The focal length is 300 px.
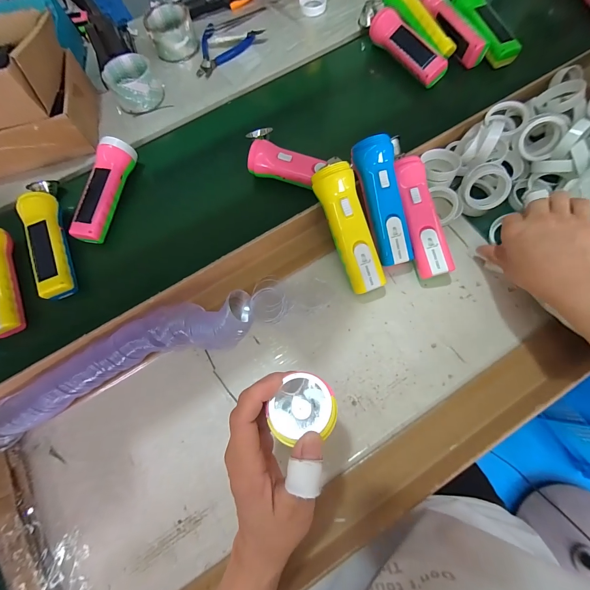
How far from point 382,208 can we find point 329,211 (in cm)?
6.7

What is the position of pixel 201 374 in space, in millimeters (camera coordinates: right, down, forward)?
(-115, 99, 370)

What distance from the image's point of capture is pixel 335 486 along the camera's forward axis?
12.83 inches

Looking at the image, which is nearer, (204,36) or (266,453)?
(266,453)

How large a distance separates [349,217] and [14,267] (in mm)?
489

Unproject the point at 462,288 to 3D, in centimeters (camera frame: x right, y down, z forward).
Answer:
(22.2, -0.9, 39.5)

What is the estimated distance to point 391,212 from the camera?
14.75 inches

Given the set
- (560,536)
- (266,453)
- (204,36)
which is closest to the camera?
(266,453)

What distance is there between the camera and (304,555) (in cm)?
30.4

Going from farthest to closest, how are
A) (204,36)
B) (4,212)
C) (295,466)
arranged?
(204,36) → (4,212) → (295,466)

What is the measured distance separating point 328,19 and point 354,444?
0.768m

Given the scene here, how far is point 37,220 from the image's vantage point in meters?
0.428

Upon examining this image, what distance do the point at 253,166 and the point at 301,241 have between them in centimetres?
13.7

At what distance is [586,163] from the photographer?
0.369 m

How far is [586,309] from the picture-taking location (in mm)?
266

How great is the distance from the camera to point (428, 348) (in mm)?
372

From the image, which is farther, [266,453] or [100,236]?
[100,236]

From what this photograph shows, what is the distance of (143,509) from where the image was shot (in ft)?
1.088

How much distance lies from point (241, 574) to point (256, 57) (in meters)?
0.742

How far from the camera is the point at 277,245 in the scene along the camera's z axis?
42.2 centimetres

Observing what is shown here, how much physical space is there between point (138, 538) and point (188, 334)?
0.224m

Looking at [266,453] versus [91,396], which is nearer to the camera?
[266,453]

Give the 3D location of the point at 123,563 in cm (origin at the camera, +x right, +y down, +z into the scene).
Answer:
(-18.4, 28.7, 31.9)
